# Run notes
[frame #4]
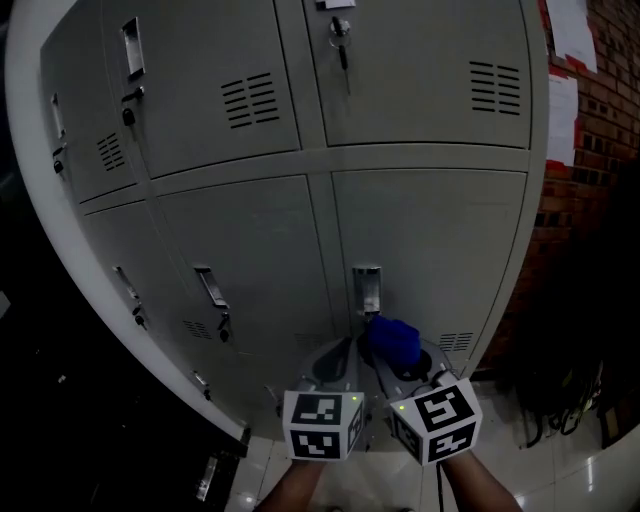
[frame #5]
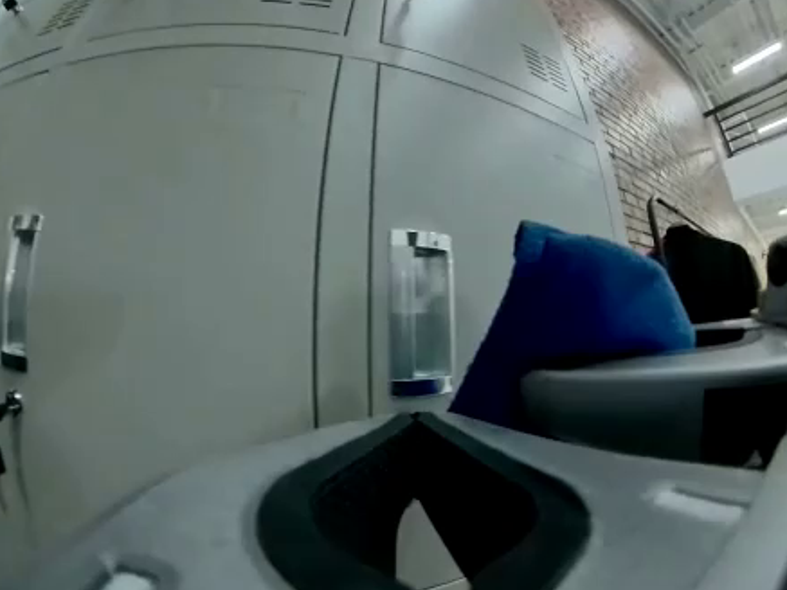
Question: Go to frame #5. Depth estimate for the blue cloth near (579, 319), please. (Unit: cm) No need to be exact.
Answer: 8 cm

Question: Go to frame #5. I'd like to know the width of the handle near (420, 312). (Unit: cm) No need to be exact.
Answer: 4 cm

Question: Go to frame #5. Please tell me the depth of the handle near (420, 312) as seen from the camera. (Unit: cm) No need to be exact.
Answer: 17 cm

